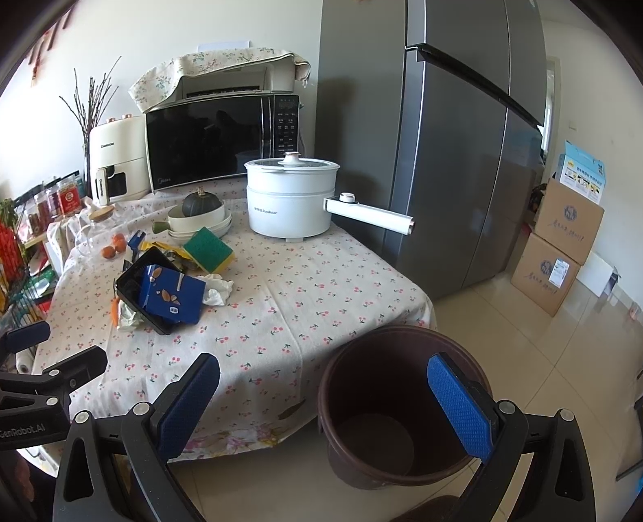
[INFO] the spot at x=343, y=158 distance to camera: 815mm.
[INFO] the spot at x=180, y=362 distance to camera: 278mm.
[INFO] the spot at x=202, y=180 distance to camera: 650mm.
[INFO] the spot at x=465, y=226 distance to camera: 723mm.
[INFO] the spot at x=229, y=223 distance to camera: 604mm.
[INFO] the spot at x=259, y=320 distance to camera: 350mm.
